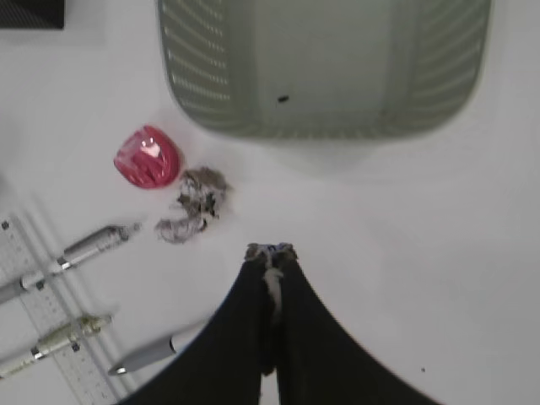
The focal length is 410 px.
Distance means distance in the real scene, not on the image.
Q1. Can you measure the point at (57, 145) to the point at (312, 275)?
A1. 211 mm.

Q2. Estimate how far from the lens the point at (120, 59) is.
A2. 303 mm.

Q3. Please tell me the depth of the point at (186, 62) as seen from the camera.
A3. 225 mm.

